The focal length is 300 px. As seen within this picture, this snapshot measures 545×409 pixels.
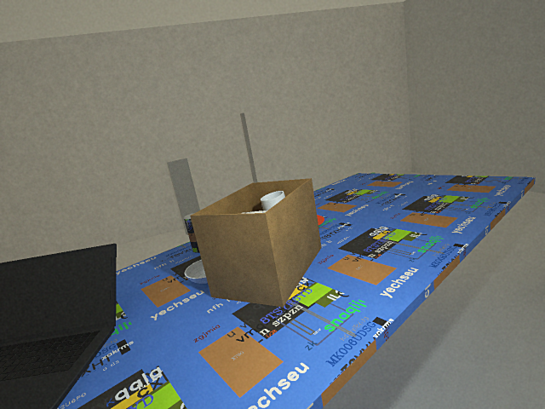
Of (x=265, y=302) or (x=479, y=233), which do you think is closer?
(x=265, y=302)

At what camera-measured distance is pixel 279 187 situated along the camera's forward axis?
2.971 ft

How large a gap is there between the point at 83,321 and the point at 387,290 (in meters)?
0.700

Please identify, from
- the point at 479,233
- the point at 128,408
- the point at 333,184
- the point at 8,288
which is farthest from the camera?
the point at 333,184

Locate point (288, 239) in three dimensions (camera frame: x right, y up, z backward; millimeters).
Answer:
(37, -83, -698)

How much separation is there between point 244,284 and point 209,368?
0.654 feet

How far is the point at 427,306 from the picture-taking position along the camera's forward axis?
1774 mm

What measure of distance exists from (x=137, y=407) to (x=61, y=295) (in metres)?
0.394

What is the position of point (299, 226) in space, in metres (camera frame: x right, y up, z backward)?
(0.068, -0.055, -0.762)

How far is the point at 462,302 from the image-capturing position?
5.739 feet

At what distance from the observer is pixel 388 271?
726mm

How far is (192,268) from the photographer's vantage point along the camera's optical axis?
0.873 m

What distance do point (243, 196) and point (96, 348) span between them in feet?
1.665

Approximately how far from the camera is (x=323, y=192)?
5.028ft

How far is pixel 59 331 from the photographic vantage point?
69.3cm

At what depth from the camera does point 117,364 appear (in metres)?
0.579

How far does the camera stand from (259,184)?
934mm

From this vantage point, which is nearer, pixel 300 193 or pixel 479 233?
pixel 300 193

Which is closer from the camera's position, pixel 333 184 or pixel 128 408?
pixel 128 408

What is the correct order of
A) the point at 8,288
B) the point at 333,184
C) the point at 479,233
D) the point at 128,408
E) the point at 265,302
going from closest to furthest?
the point at 128,408, the point at 265,302, the point at 8,288, the point at 479,233, the point at 333,184

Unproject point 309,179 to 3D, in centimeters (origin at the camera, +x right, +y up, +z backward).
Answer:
(10.5, 7.1, -84.9)

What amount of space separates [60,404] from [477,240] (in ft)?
3.308

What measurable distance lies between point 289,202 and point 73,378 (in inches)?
21.36
